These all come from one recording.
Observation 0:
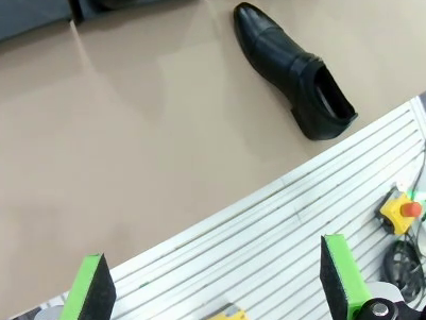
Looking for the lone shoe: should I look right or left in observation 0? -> right
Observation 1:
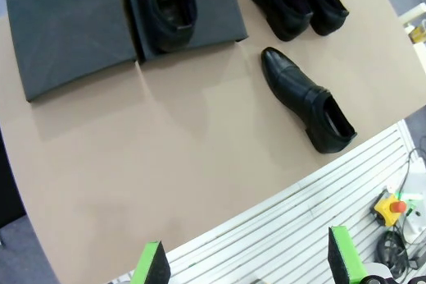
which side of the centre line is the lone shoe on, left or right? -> right
